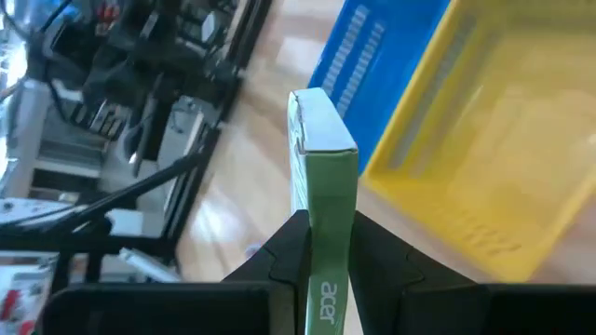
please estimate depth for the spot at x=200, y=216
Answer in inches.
23.5

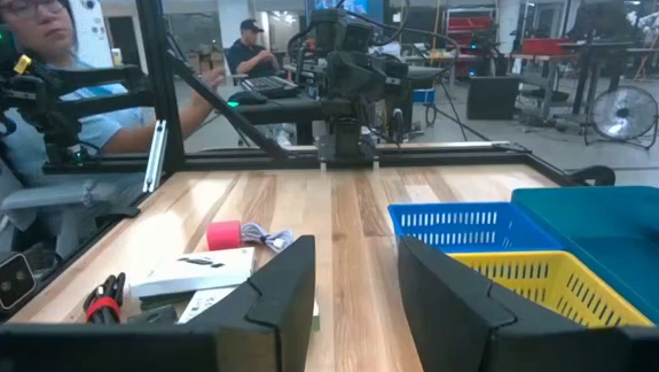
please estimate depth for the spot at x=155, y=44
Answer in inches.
26.5

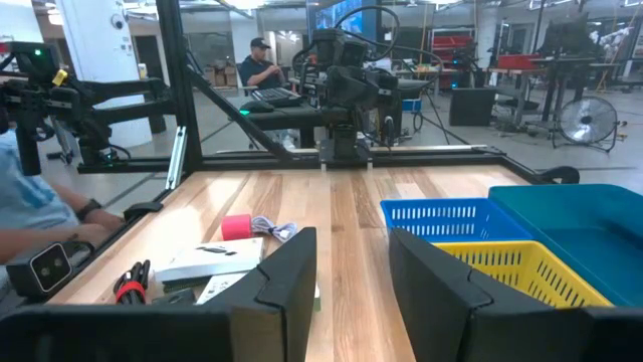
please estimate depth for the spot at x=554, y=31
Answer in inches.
132.0

